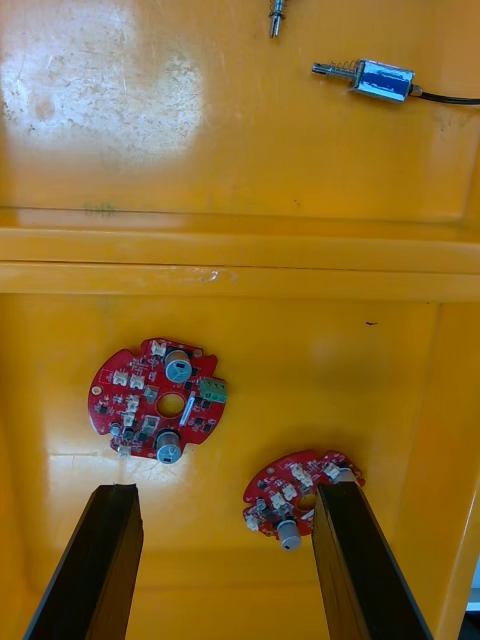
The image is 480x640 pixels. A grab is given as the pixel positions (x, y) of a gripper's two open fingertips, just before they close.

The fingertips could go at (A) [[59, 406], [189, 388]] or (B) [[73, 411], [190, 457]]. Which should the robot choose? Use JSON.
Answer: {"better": "B", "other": "slips"}

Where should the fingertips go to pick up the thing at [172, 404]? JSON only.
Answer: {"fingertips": [[104, 345], [232, 390]]}

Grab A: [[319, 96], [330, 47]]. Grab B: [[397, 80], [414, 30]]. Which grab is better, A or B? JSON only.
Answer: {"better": "A", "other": "finger_hits_object"}

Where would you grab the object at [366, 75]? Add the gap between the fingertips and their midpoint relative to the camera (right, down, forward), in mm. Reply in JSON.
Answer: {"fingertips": [[347, 116], [366, 43]], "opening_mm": 38, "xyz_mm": [71, -129, 219]}

